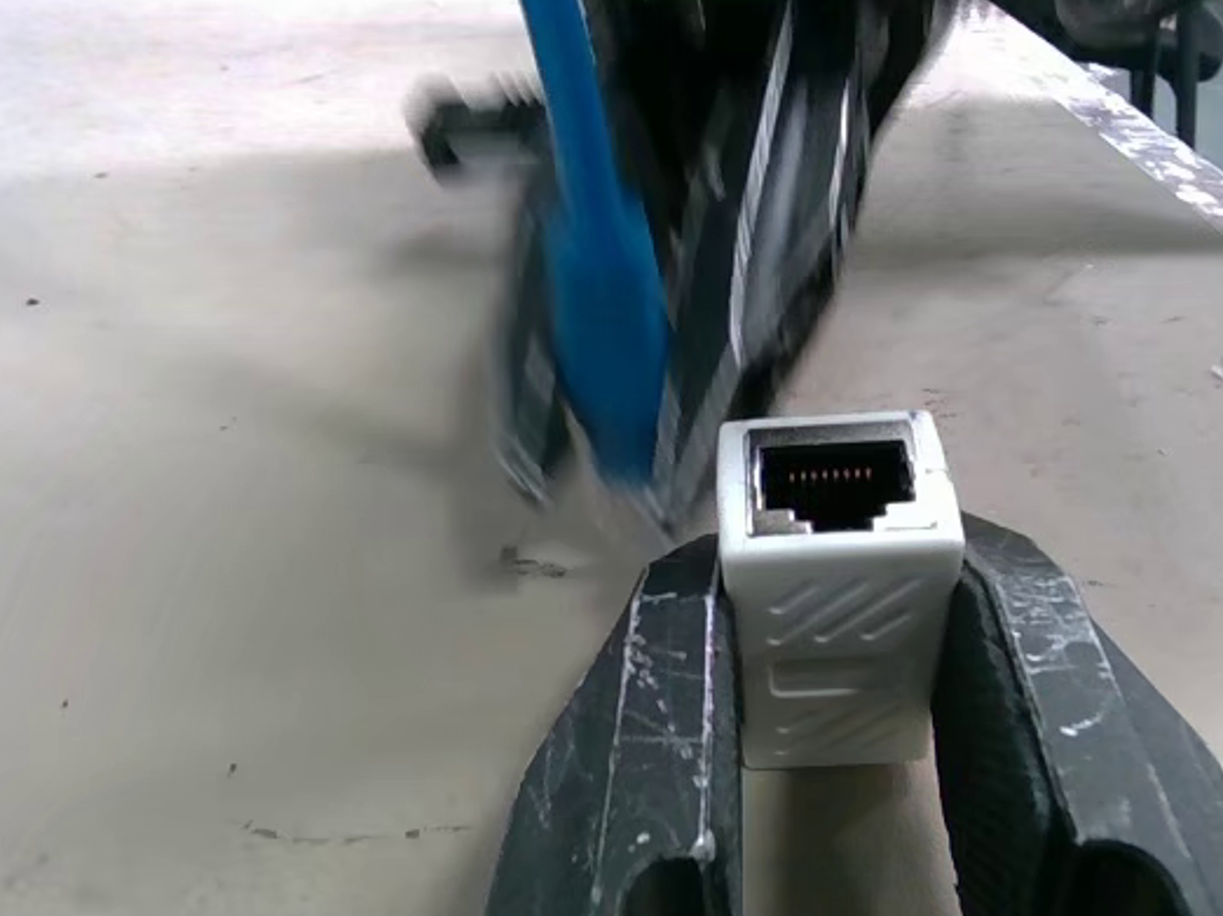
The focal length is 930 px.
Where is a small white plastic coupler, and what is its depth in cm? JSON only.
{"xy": [837, 598], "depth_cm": 7.8}
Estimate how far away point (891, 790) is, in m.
0.093
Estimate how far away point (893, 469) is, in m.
0.086
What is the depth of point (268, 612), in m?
0.103
